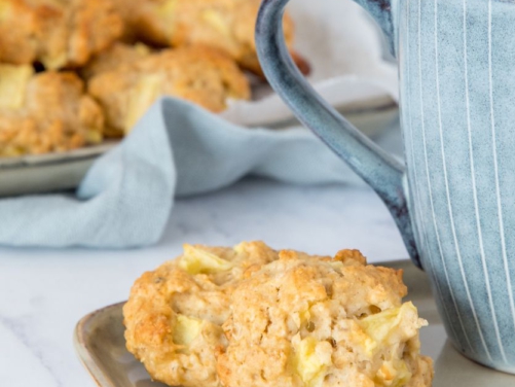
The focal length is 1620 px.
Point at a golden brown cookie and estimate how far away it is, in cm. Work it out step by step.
Position in the image: (326, 345)
Opposite edges: (227, 320), (431, 374)
Span in pixels = sqrt((431 - 227)^2 + (374 - 320)^2) = 211 px
Actual span ≈ 4.7 cm
Depth = focal length * actual span / span in pixels = 1620 * 4.7 / 211 = 36.1 cm
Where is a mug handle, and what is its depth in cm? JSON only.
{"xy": [304, 92], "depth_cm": 41.6}
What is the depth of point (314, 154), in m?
0.520
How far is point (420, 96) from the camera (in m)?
0.381
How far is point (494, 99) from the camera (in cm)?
36.5
